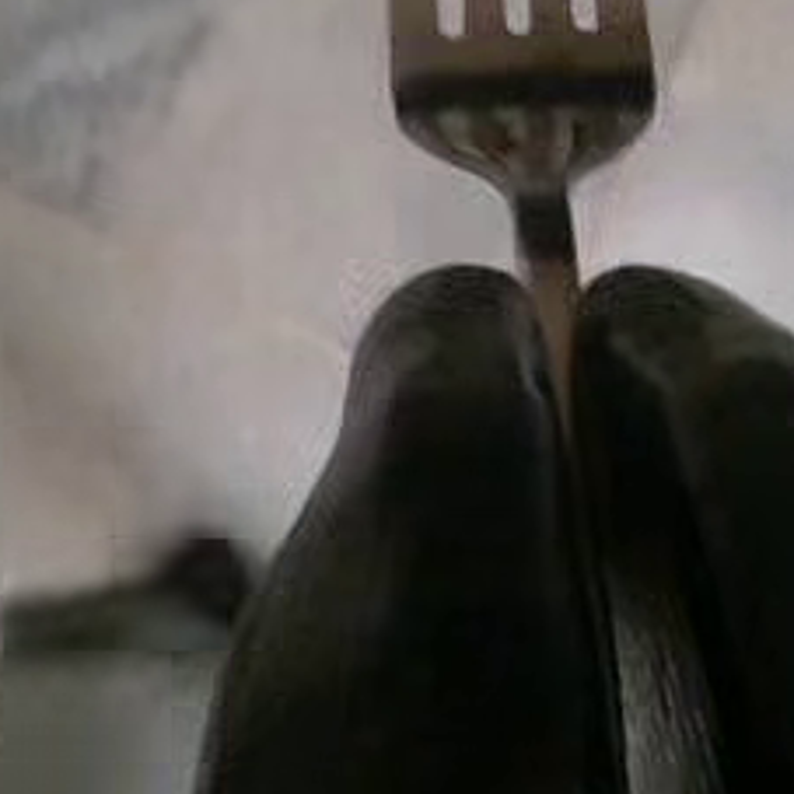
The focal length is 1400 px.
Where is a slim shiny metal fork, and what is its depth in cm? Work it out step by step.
Pixel: (529, 110)
Edges: (392, 65), (647, 54)
Size in pixels = sqrt((647 - 392)**2 + (65 - 54)**2) = 255 px
Real size ~ 2.2 cm
Distance = focal length * real size / size in pixels = 1400 * 2.2 / 255 = 12.1 cm
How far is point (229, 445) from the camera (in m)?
0.650
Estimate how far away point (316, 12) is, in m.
0.671
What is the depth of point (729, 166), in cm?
65.4
